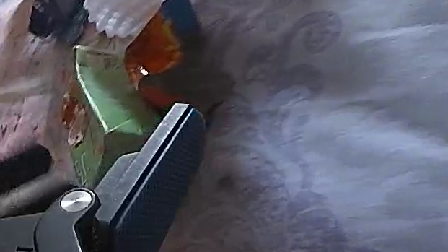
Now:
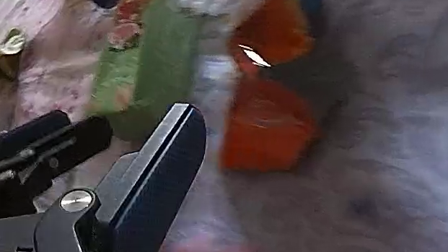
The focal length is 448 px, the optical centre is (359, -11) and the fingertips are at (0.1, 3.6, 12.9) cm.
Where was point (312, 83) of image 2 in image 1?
[196, 90]
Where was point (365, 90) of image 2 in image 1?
[235, 92]
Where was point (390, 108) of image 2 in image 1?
[251, 105]
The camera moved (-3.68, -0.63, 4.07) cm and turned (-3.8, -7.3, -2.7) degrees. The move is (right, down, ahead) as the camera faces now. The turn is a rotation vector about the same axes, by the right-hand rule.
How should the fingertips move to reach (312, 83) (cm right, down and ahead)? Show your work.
Same point in image 1: (196, 90)
Lens distortion: too large to triangulate
Depth ≈ 17.7 cm
Right of the camera = (x - centre x) * depth / focal length = (312 - 359) * 17.7 / 448 = -1.9 cm
Down from the camera = (y - centre y) * depth / focal length = (83 - (-11)) * 17.7 / 448 = 3.7 cm
Offset = (right, down, depth) - fingertips = (-1.9, 3.7, 17.7) - (0.1, 3.6, 12.9) = (-2.0, 0.1, 4.8) cm
If I closed now, would that point be between the fingertips? no
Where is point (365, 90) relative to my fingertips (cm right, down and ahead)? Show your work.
Same point in image 1: (235, 92)
Lens distortion: too large to triangulate
Depth ≈ 16.4 cm
Right of the camera = (x - centre x) * depth / focal length = (365 - 359) * 16.4 / 448 = 0.2 cm
Down from the camera = (y - centre y) * depth / focal length = (90 - (-11)) * 16.4 / 448 = 3.7 cm
Offset = (right, down, depth) - fingertips = (0.2, 3.7, 16.4) - (0.1, 3.6, 12.9) = (0.1, 0.1, 3.5) cm
If I closed now, would that point be between the fingertips? no
